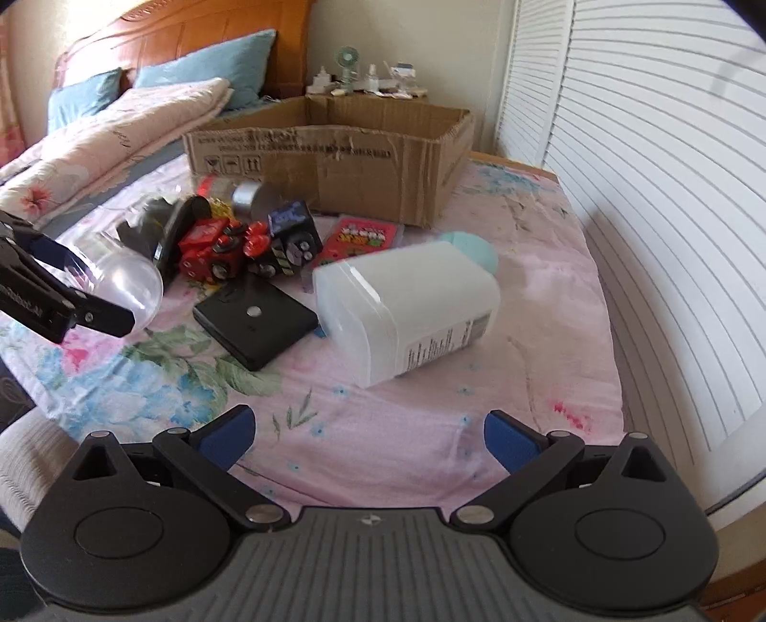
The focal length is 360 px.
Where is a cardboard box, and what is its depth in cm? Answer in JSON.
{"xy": [360, 156], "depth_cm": 25.1}
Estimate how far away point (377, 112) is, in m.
0.44
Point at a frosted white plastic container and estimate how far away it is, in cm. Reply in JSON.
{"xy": [397, 309], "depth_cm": 15.8}
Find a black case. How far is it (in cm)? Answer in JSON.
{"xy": [253, 338], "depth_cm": 18.7}
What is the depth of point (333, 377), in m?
0.18
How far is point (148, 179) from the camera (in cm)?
39.6
